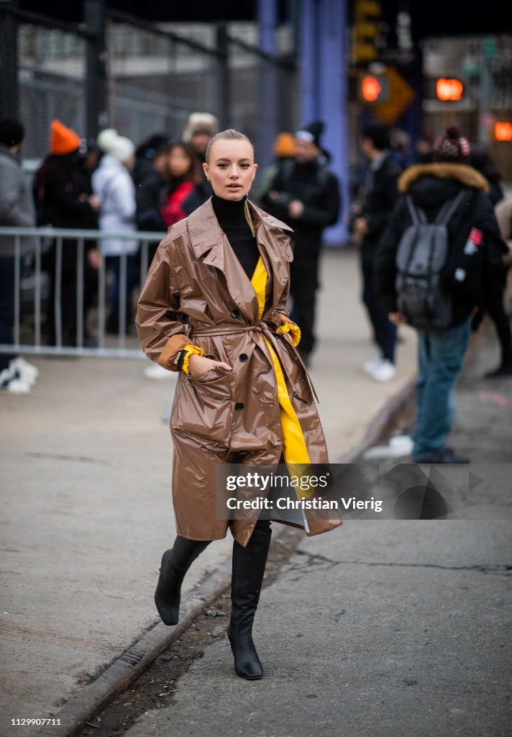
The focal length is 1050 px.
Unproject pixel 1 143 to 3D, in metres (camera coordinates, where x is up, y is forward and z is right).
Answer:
(1.79, 8.35, -2.03)

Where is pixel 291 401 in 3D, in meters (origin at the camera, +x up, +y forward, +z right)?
(-0.12, 3.72, 0.13)

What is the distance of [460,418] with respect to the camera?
852cm

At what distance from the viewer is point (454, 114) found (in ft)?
141

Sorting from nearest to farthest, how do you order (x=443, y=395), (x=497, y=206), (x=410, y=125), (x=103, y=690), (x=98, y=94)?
(x=103, y=690) → (x=443, y=395) → (x=497, y=206) → (x=98, y=94) → (x=410, y=125)

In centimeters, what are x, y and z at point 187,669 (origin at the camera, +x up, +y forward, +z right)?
(-114, 395, -26)

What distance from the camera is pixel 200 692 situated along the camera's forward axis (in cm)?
374

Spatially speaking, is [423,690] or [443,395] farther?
[443,395]

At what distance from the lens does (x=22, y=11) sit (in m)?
9.20

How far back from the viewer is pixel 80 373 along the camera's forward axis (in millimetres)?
9516

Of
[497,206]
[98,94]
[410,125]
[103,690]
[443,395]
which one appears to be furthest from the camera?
[410,125]

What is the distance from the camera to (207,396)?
144 inches

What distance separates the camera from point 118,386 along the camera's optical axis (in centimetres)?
900

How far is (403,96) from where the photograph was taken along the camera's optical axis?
2073 centimetres

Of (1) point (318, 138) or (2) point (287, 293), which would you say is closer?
(2) point (287, 293)

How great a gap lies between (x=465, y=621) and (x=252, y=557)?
1174 mm

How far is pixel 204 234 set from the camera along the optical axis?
3.65m

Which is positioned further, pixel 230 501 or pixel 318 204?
pixel 318 204

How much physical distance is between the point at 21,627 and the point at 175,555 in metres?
0.73

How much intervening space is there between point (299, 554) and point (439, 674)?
5.19 ft

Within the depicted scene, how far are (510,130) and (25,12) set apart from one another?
14189 millimetres

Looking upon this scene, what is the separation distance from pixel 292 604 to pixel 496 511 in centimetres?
189

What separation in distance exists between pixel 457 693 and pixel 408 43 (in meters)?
30.1
